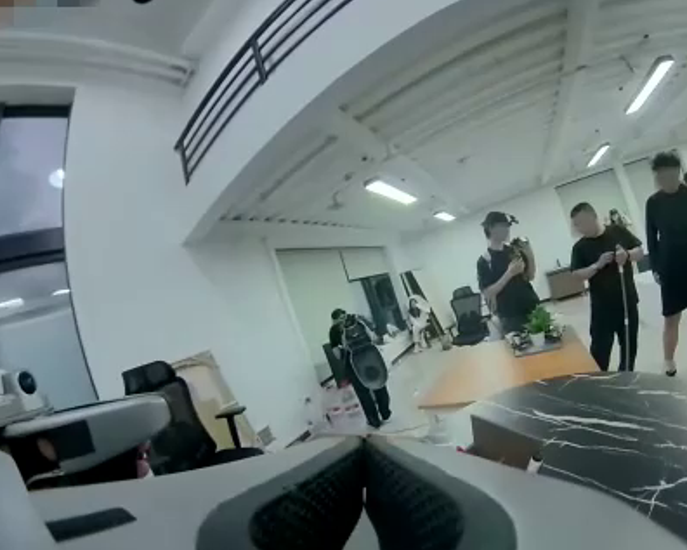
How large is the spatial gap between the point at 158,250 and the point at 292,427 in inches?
102.48

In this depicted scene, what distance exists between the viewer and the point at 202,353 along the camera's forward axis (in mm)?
2526

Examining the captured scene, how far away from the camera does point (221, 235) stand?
327.7 cm

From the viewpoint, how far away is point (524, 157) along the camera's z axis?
3870mm

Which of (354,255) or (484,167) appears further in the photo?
(354,255)

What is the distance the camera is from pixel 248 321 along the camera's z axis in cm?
317.9

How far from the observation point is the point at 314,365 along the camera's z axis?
12.281 feet

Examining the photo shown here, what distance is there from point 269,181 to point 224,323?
5.506 feet

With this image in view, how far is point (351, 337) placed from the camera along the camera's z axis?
9.638ft

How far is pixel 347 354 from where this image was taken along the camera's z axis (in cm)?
291.5

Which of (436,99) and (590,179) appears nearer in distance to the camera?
(436,99)

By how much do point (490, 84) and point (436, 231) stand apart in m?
4.169

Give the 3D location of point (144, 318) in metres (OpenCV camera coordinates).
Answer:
(-1.983, 0.382, 2.295)

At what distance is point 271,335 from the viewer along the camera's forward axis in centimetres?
334.8

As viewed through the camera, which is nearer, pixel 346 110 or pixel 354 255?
pixel 346 110

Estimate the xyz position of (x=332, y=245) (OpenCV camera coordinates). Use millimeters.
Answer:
(-213, -556, 4970)

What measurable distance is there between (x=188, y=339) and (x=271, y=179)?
190.6 cm

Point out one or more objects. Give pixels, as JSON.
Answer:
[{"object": "marble table", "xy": [654, 443]}]
